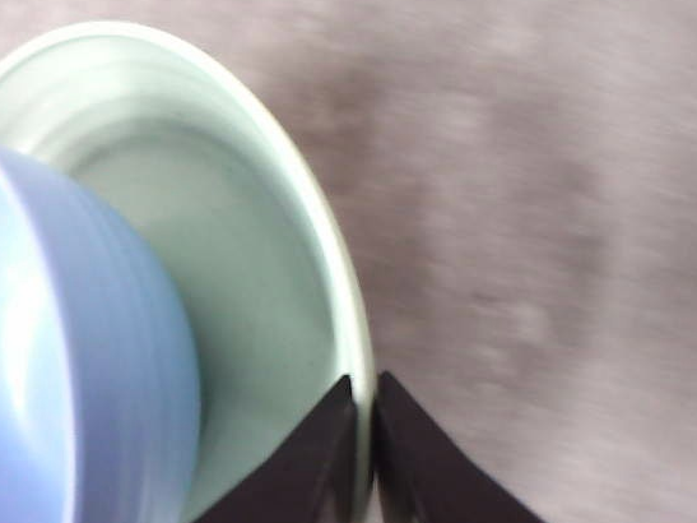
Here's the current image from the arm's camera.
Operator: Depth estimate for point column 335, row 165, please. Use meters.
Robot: The distance between the lens and point column 335, row 165 is 0.256 m.
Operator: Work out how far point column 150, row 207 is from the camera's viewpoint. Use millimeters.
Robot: The z-distance from the camera to point column 150, row 207 is 163 mm.
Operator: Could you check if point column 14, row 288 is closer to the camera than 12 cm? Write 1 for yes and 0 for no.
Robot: 0
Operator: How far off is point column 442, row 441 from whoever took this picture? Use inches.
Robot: The range from the camera to point column 442, row 441 is 3.6 in.
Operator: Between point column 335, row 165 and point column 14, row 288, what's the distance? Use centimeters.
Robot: Straight-line distance, point column 335, row 165 to point column 14, row 288: 13.5 cm.
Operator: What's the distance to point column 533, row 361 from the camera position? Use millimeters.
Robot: Point column 533, row 361 is at a depth of 197 mm.
